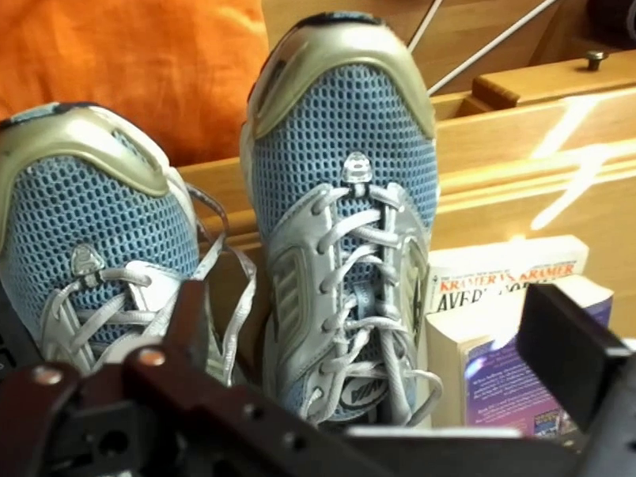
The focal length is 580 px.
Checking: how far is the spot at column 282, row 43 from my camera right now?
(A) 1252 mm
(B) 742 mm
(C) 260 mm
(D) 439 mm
(C) 260 mm
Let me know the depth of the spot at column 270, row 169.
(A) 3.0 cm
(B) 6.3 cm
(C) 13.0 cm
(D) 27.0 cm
(D) 27.0 cm
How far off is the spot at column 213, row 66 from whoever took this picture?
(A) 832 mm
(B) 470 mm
(B) 470 mm
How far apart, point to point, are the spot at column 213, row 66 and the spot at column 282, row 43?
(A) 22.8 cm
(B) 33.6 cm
(A) 22.8 cm
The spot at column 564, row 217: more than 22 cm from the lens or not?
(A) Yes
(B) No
(A) Yes
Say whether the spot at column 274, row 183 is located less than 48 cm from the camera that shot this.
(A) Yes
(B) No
(A) Yes
